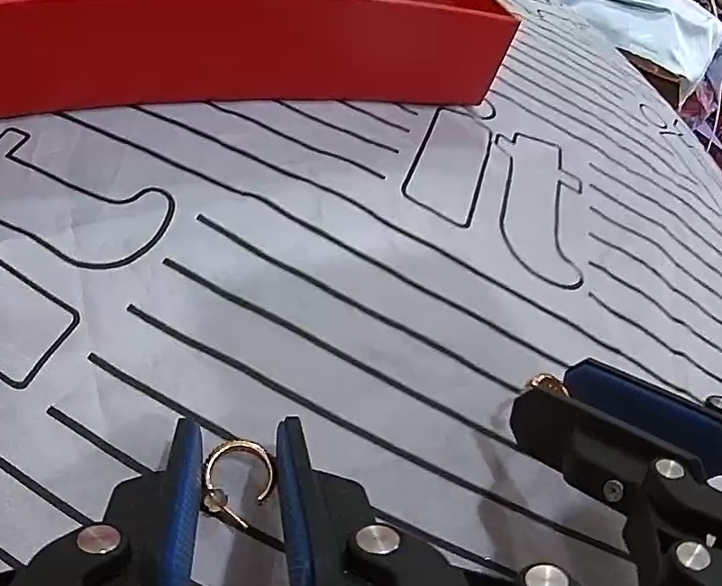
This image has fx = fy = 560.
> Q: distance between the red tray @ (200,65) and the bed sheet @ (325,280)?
3.6 inches
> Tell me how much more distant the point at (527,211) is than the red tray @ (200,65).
1.5 inches
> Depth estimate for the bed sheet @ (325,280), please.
6.6 inches
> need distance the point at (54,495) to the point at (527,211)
7.7 inches
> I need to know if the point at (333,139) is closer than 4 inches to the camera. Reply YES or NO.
NO
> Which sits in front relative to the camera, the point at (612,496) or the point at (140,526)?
the point at (140,526)
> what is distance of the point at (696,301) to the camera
9.2 inches
